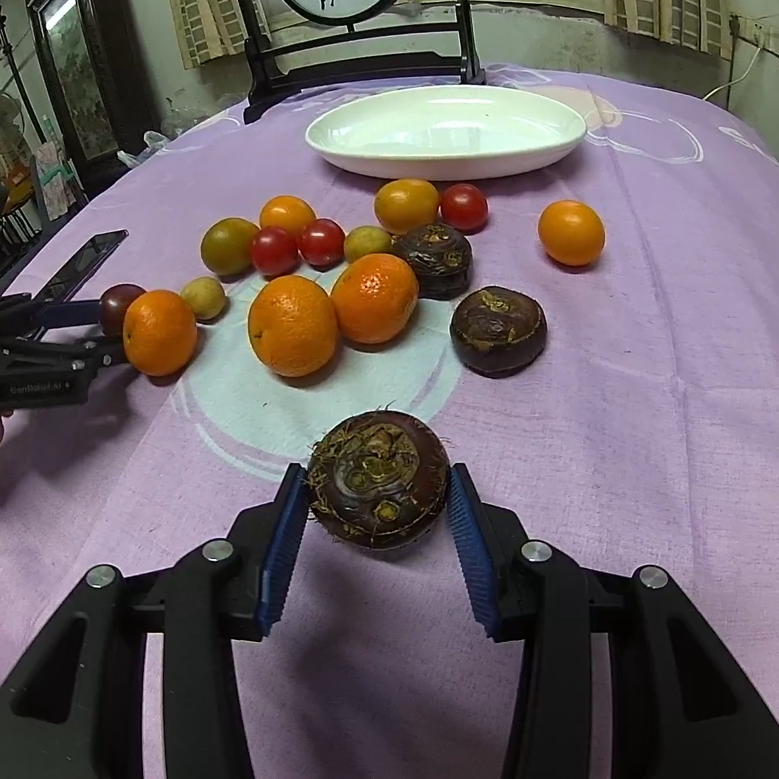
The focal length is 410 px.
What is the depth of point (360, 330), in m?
0.18
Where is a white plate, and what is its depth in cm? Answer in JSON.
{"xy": [429, 132], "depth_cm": 35.2}
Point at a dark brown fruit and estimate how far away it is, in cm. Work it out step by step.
Location: (377, 470)
Endpoints: (307, 480), (447, 480)
Size in pixels = 447 - 307 = 140 px
Physical size: about 3.9 cm
Distance from the camera = focal length * physical size / size in pixels = 410 * 3.9 / 140 = 11.4 cm
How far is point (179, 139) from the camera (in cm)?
52.0
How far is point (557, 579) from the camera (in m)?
0.07
